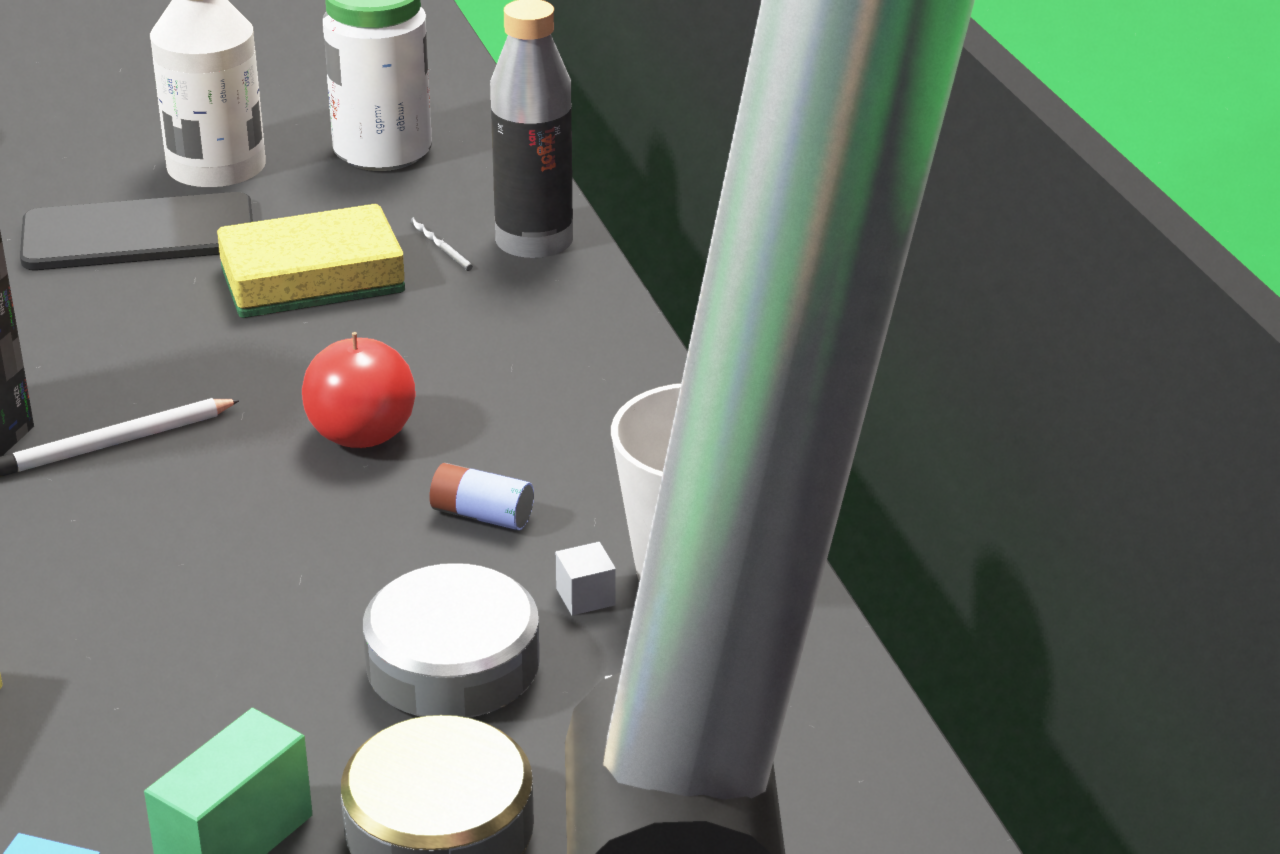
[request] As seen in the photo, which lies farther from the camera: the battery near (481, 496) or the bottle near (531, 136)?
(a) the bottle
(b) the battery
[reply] (a) the bottle
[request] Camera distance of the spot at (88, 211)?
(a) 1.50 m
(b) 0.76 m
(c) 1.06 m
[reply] (a) 1.50 m
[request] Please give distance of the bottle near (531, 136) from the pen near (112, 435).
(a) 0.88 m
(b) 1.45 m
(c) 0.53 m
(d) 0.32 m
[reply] (d) 0.32 m
